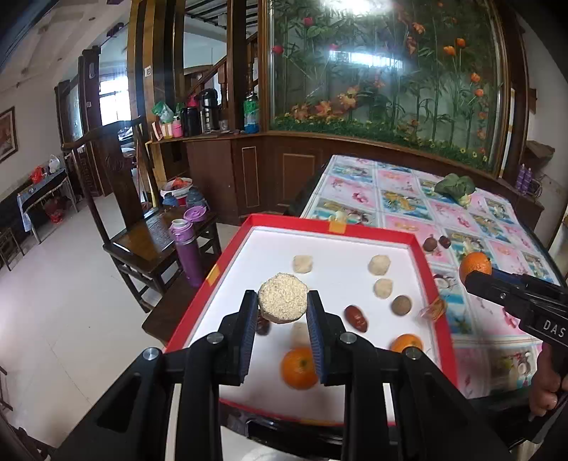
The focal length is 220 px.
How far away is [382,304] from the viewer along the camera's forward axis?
0.224m

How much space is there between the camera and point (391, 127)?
1.195 metres

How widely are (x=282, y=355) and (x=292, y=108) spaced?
5.036 ft

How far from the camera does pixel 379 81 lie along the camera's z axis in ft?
3.373

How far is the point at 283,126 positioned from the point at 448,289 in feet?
4.780

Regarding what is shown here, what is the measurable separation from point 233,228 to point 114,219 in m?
1.537

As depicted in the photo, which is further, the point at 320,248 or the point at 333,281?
the point at 320,248

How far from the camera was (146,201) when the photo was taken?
1.850 metres

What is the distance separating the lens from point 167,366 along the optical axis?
2.46 inches

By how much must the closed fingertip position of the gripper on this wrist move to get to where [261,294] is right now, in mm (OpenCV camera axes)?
(-11, -5, -15)

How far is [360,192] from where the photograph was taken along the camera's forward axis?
501 millimetres

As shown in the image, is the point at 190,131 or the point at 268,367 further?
the point at 190,131

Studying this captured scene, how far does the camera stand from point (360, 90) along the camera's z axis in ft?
3.618

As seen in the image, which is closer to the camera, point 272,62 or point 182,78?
point 272,62

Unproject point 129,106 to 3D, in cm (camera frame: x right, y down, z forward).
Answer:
(-145.6, -127.8, 142.2)

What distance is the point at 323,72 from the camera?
3.626 ft

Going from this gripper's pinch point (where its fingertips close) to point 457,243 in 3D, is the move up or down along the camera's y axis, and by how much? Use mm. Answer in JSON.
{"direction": "up", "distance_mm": 28}

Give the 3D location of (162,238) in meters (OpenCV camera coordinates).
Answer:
(-0.482, -0.007, 0.792)

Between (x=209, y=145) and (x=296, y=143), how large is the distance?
611mm

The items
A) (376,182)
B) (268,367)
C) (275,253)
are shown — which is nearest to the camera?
(268,367)

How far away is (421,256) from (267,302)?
0.247m

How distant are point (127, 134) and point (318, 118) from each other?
12.292 feet

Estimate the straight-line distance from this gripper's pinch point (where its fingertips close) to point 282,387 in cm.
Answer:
9.2

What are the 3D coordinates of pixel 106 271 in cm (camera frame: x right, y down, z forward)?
(-132.4, 24.1, 125.3)

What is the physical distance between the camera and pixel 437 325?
178 millimetres

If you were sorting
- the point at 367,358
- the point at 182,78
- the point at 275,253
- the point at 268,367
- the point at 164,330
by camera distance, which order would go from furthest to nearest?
the point at 182,78 > the point at 164,330 > the point at 275,253 > the point at 268,367 > the point at 367,358

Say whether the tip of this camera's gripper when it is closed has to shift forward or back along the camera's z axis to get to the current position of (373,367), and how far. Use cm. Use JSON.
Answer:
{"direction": "back", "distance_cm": 7.1}
